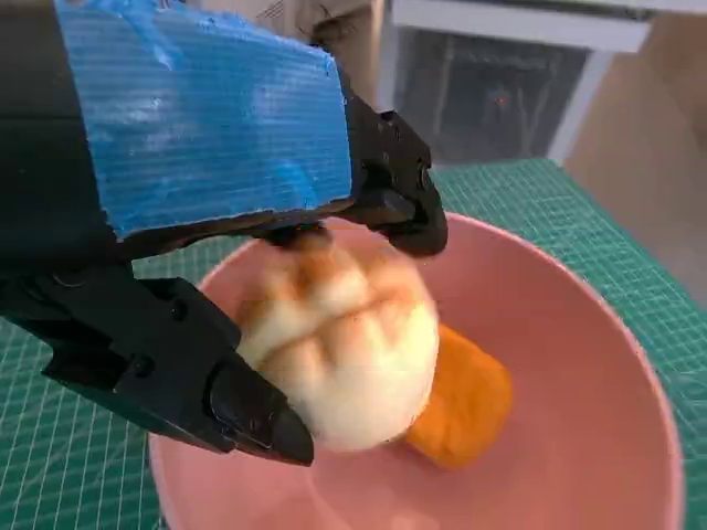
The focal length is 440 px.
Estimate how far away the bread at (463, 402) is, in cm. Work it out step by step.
Physical size ≈ 6.0 cm
Edges: (444, 466), (480, 350)
Size in pixels = √((480 − 444)² + (466 − 350)²) = 121 px
Depth = focal length × physical size ÷ size in pixels = 440 × 6.0 ÷ 121 = 21.8 cm
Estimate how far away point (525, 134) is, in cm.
109.0
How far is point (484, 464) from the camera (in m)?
0.223
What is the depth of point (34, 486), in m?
0.220
